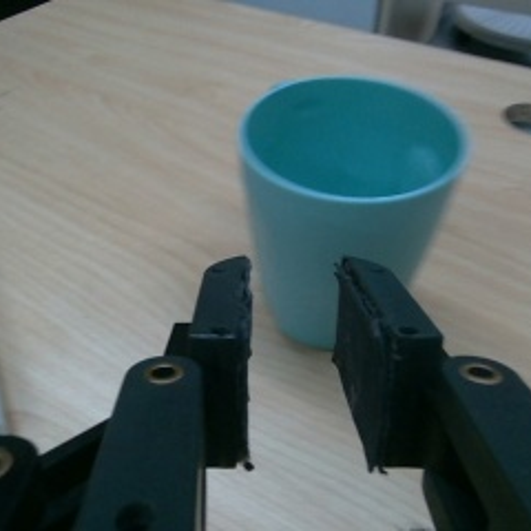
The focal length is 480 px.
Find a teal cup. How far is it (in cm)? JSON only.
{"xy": [350, 200], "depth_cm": 15.8}
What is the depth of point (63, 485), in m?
0.06
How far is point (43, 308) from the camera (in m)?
0.26
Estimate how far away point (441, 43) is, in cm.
176.9
